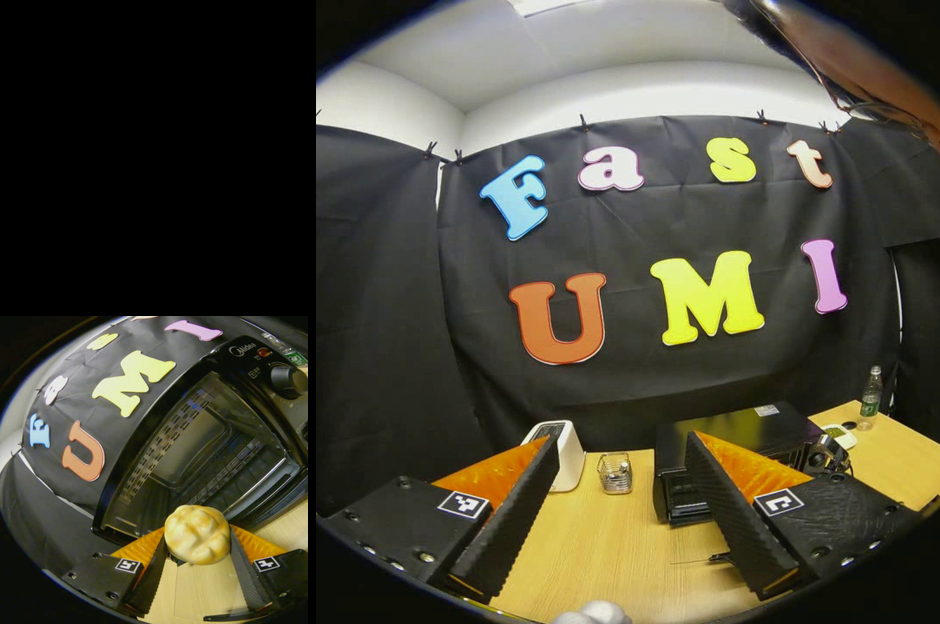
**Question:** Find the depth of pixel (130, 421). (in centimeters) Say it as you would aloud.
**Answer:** fifty-five centimetres

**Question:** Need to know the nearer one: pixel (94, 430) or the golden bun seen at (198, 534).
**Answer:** the golden bun seen at (198, 534)

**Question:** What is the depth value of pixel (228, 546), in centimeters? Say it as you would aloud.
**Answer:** nine centimetres

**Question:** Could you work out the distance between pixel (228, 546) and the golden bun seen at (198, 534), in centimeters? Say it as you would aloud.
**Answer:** three centimetres

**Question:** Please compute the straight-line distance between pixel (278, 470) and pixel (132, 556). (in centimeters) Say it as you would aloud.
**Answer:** nineteen centimetres

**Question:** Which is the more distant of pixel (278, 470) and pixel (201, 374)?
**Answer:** pixel (278, 470)

